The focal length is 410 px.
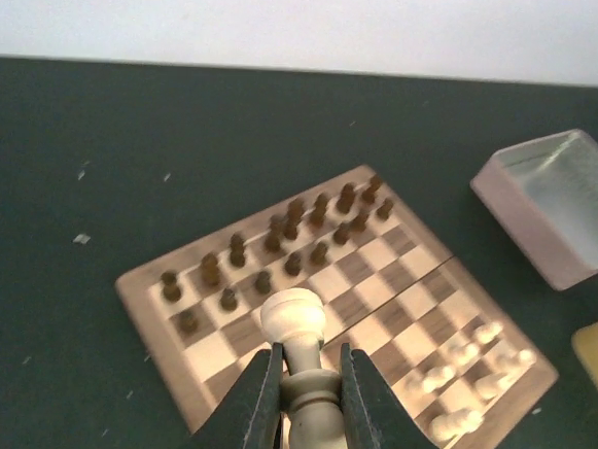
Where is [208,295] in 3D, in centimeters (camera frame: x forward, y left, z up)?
(34.7, 7.7, -6.0)

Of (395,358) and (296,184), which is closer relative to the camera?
(395,358)

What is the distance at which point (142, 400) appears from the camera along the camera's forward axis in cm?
31.6

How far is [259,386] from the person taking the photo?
0.073 meters

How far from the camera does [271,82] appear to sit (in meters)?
0.562

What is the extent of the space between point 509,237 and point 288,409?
484 millimetres

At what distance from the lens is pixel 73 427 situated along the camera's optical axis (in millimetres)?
299

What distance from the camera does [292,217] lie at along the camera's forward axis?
36.3 centimetres

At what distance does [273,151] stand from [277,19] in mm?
195

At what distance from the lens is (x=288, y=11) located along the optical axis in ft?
1.756

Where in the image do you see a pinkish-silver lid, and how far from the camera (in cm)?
(561,207), 51.5 cm

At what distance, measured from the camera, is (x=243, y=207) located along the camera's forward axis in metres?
0.434

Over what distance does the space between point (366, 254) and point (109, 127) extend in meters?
0.326

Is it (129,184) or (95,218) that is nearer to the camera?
(95,218)

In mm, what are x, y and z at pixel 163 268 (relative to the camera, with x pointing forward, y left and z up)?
(355, 118, -38)

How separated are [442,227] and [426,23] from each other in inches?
12.50

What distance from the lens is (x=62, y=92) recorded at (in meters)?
0.489

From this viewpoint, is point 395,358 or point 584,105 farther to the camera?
point 584,105
